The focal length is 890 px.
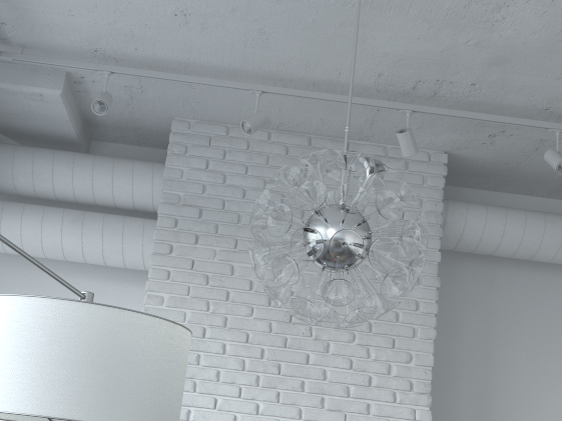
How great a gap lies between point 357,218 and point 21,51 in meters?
2.62

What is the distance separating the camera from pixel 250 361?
4907 millimetres

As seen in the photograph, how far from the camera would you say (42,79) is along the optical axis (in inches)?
189

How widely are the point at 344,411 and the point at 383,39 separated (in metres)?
2.04

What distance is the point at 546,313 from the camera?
18.8ft

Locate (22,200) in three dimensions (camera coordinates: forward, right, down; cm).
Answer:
(568, -166, -6)

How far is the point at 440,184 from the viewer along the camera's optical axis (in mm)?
5289

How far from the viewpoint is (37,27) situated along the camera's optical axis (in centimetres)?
438

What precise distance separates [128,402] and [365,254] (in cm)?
131

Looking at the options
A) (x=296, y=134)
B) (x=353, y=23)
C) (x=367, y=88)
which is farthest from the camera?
(x=296, y=134)

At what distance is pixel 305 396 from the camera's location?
4877 millimetres

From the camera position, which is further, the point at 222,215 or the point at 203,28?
the point at 222,215

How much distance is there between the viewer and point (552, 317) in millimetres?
5727

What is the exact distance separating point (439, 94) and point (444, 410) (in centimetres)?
204

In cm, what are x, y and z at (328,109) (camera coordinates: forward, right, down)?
(496, 26, -56)

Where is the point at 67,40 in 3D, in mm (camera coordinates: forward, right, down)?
(4482, -1083, -864)

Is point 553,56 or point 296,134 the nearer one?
point 553,56

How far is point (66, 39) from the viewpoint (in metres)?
4.47

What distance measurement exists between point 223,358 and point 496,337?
1.84m

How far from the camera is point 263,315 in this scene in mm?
4984

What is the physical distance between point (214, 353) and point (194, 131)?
1321 mm

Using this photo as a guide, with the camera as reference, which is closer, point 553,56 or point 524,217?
point 553,56

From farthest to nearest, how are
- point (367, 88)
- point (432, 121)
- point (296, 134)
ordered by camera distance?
point (296, 134) > point (432, 121) > point (367, 88)
